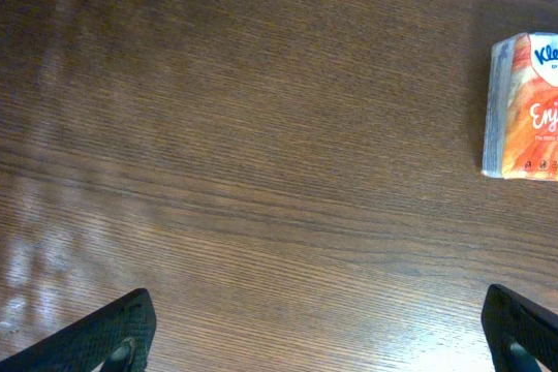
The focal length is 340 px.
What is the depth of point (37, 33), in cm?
19.2
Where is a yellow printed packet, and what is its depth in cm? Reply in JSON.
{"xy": [546, 65], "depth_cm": 16.8}
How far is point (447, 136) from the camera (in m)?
0.201
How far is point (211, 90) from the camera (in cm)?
19.6
